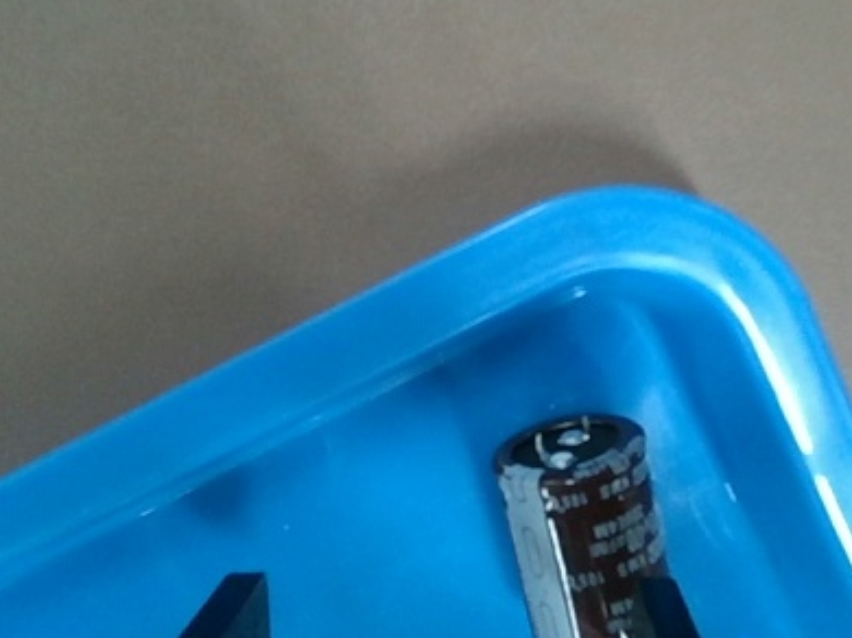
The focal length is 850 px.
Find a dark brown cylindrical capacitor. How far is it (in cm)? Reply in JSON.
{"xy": [575, 479], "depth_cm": 15.1}
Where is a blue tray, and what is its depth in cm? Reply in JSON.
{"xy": [324, 464], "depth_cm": 17.9}
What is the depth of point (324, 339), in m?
0.142
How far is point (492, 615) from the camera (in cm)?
18.9
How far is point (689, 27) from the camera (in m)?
0.163
